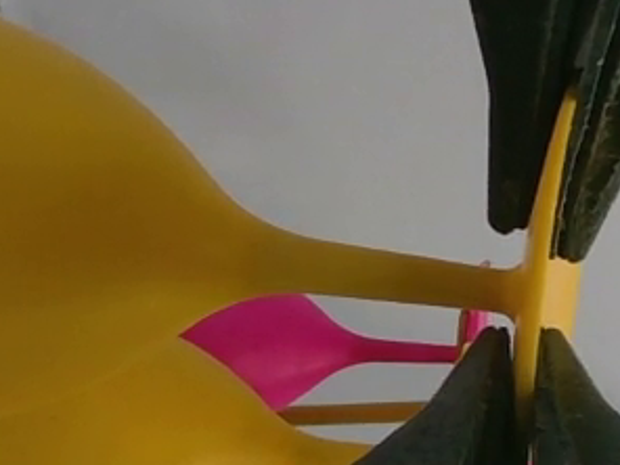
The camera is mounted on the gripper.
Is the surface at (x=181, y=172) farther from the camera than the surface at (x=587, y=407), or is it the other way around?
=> the surface at (x=181, y=172)
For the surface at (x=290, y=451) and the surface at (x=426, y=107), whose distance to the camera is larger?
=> the surface at (x=426, y=107)
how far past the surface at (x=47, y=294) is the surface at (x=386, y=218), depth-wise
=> roughly 55.1 centimetres
